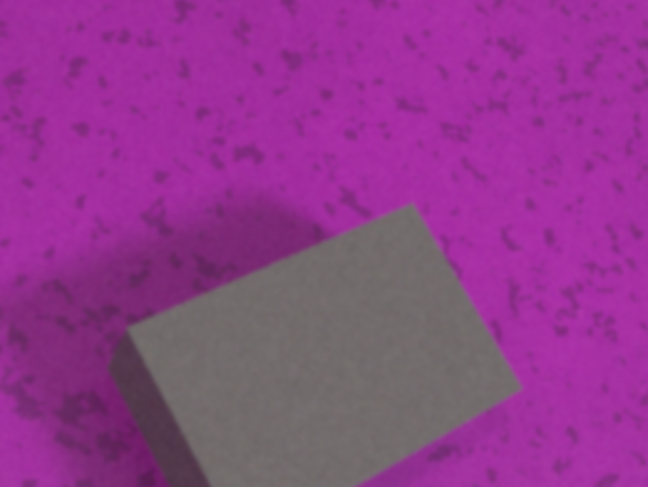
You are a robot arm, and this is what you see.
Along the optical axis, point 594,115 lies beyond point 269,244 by 4.7 centimetres.
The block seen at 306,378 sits 13.3 centimetres from the camera.
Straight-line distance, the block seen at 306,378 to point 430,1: 10.8 centimetres.
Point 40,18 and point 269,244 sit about 6.1 centimetres from each other.
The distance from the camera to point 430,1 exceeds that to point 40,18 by 4.0 centimetres.
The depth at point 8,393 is 13.5 centimetres.
